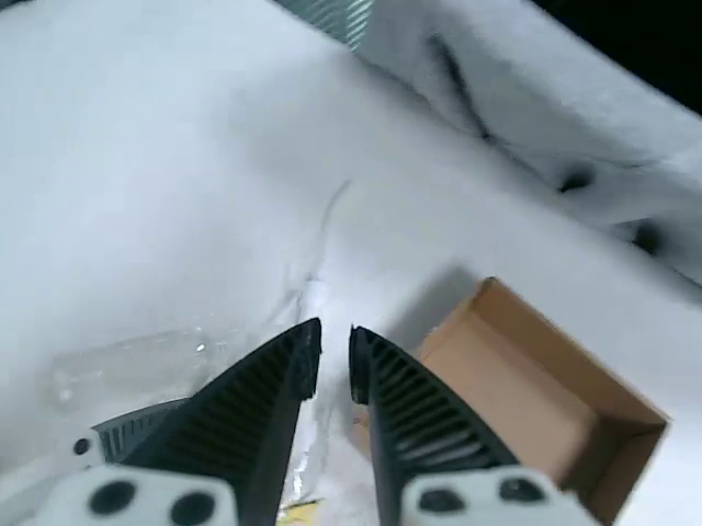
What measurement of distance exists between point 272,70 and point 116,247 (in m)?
0.224

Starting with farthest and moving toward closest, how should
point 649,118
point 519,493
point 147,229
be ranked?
point 147,229 → point 649,118 → point 519,493

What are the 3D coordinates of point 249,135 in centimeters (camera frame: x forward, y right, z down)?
(44.8, -10.1, -11.6)

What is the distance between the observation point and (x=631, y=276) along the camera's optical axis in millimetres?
426

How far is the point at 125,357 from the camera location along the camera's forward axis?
357mm

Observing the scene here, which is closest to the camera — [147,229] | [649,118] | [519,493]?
[519,493]

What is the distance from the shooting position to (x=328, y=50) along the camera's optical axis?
0.499 meters

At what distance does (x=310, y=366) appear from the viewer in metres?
0.128

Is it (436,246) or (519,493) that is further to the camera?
(436,246)

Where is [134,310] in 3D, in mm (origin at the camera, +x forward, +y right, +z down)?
(372, -170, 36)

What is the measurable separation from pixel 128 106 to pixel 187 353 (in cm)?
24.0

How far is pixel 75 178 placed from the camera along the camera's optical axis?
0.414 m

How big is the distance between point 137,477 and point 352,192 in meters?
0.374

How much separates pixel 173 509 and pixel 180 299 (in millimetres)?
329

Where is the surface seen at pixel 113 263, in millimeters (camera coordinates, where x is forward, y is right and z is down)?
(386, -193, 0)

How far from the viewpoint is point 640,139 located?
31.4 centimetres

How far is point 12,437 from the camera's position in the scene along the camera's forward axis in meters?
0.327

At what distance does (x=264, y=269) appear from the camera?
0.397 meters

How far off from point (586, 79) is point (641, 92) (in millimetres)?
34

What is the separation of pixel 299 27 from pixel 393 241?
0.257m

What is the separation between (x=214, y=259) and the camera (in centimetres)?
39.6

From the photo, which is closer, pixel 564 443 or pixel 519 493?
pixel 519 493

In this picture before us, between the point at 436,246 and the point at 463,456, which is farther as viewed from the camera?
the point at 436,246
